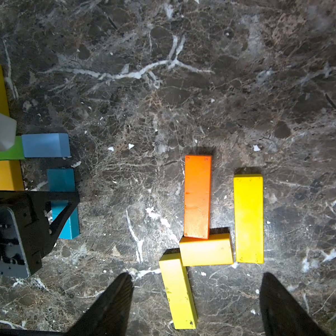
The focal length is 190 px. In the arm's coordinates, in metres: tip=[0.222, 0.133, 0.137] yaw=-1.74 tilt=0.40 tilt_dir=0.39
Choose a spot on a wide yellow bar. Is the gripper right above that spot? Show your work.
Wide yellow bar: pixel (249, 217)
Going straight down, the gripper lands at: (220, 203)
Offset right in the image ≈ 0.033 m
Offset up in the image ≈ -0.009 m
Image right, in the arm's axes = (cos(yaw), sin(yaw)) = (cos(-1.74), sin(-1.74)) = (-0.168, -0.986)
Image up, in the arm's axes = (-sin(yaw), cos(yaw)) = (0.986, -0.168)
Move = offset right × image right + offset up × image up = 0.033 × (-0.168, -0.986) + (-0.009) × (0.986, -0.168) = (-0.014, -0.031) m
Goal = tip + move = (0.222, 0.133) + (-0.014, -0.031) = (0.208, 0.102) m
Distance to move = √((-0.014)² + (-0.031)²) = 0.034 m
Lined up (within 0.02 m)? 0.034 ≥ 0.02, so no
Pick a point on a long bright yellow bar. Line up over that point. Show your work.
Long bright yellow bar: pixel (178, 290)
Going straight down, the gripper lands at: (220, 203)
Offset right in the image ≈ -0.048 m
Offset up in the image ≈ -0.104 m
Image right, in the arm's axes = (cos(yaw), sin(yaw)) = (cos(-1.74), sin(-1.74)) = (-0.168, -0.986)
Image up, in the arm's axes = (-sin(yaw), cos(yaw)) = (0.986, -0.168)
Move = offset right × image right + offset up × image up = -0.048 × (-0.168, -0.986) + (-0.104) × (0.986, -0.168) = (-0.094, 0.065) m
Goal = tip + move = (0.222, 0.133) + (-0.094, 0.065) = (0.128, 0.198) m
Distance to move = √((-0.094)² + 0.065²) = 0.114 m
Lined up to begin with (within 0.02 m)? 0.114 ≥ 0.02, so no
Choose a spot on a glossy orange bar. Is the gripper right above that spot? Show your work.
Glossy orange bar: pixel (197, 196)
Going straight down, the gripper lands at: (220, 203)
Offset right in the image ≈ -0.023 m
Offset up in the image ≈ 0.009 m
Image right, in the arm's axes = (cos(yaw), sin(yaw)) = (cos(-1.74), sin(-1.74)) = (-0.168, -0.986)
Image up, in the arm's axes = (-sin(yaw), cos(yaw)) = (0.986, -0.168)
Move = offset right × image right + offset up × image up = -0.023 × (-0.168, -0.986) + 0.009 × (0.986, -0.168) = (0.013, 0.021) m
Goal = tip + move = (0.222, 0.133) + (0.013, 0.021) = (0.235, 0.154) m
Distance to move = √(0.013² + 0.021²) = 0.025 m
Lined up (within 0.02 m)? 0.025 ≥ 0.02, so no
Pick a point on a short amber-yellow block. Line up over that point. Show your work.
Short amber-yellow block: pixel (205, 249)
Going straight down, the gripper lands at: (220, 203)
Offset right in the image ≈ -0.013 m
Offset up in the image ≈ -0.049 m
Image right, in the arm's axes = (cos(yaw), sin(yaw)) = (cos(-1.74), sin(-1.74)) = (-0.168, -0.986)
Image up, in the arm's axes = (-sin(yaw), cos(yaw)) = (0.986, -0.168)
Move = offset right × image right + offset up × image up = -0.013 × (-0.168, -0.986) + (-0.049) × (0.986, -0.168) = (-0.046, 0.021) m
Goal = tip + move = (0.222, 0.133) + (-0.046, 0.021) = (0.176, 0.154) m
Distance to move = √((-0.046)² + 0.021²) = 0.051 m
Lined up to begin with (within 0.02 m)? 0.051 ≥ 0.02, so no
